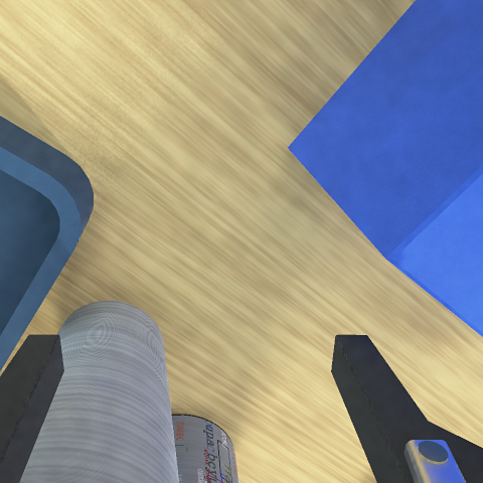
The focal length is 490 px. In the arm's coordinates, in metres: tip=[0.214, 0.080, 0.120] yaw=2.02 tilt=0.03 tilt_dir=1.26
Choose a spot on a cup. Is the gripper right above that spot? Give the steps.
Cup: pixel (108, 403)
Spot straight below the gripper: (191, 231)
Gap right in the image ≈ -0.025 m
Gap up in the image ≈ -0.027 m
Image right, in the arm's axes = (cos(yaw), sin(yaw)) = (cos(2.02), sin(2.02)) = (-0.434, 0.901)
Image up, in the arm's axes = (-sin(yaw), cos(yaw)) = (-0.901, -0.434)
Move = gap right · image right + gap up · image up = -0.025 · (-0.434, 0.901) + (-0.027) · (-0.901, -0.434) = (0.035, -0.011) m
Target = tip + move = (0.214, 0.080) + (0.035, -0.011) = (0.249, 0.069) m
Length of the move = √(0.035² + (-0.011)²) = 0.037 m
Lined up (within 0.02 m)? 0.037 ≥ 0.02, so no
